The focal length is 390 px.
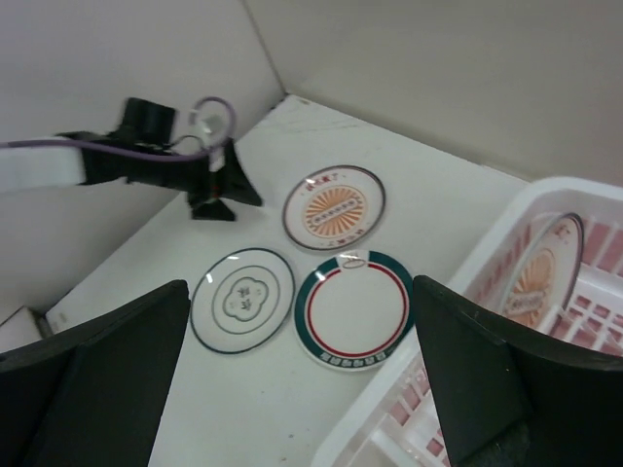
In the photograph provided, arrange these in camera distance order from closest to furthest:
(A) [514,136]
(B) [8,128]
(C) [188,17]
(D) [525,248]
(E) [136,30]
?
1. (D) [525,248]
2. (A) [514,136]
3. (B) [8,128]
4. (E) [136,30]
5. (C) [188,17]

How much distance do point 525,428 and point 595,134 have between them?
0.51 metres

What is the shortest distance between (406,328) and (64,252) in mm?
684

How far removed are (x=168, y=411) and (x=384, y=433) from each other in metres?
0.34

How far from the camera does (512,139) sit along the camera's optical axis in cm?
54.8

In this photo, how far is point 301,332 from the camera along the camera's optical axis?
53.9cm

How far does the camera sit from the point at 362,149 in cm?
71.9

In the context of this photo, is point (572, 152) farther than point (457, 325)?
Yes

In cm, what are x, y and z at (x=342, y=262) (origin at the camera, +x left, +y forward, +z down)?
(-4.4, 58.4, 3.9)

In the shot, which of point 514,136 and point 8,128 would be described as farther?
point 8,128

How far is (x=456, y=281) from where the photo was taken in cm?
36.7

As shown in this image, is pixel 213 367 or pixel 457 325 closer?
pixel 457 325

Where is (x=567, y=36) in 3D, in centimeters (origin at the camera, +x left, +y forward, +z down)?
(-26.6, 39.9, -21.0)

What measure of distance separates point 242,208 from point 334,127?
0.812 feet

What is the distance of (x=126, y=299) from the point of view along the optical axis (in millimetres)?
695

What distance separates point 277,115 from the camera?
0.87 m

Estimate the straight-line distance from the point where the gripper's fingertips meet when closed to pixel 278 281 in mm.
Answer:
460

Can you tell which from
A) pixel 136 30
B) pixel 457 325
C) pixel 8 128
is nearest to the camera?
pixel 457 325

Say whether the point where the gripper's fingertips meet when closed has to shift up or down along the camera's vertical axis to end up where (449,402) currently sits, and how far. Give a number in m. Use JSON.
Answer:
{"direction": "down", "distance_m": 0.028}

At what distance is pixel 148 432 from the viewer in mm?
111

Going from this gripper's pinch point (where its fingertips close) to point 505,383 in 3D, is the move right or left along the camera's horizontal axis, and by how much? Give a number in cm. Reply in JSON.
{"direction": "right", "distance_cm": 4.4}

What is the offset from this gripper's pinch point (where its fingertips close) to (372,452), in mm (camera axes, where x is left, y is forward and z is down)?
(-59, 200, 179)

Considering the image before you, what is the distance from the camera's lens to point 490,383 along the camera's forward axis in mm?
83

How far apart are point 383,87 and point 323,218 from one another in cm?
25.1

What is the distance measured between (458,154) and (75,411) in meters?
0.66

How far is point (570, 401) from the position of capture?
0.06 metres

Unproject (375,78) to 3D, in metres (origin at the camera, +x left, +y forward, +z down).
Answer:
(-0.107, 0.661, -0.273)
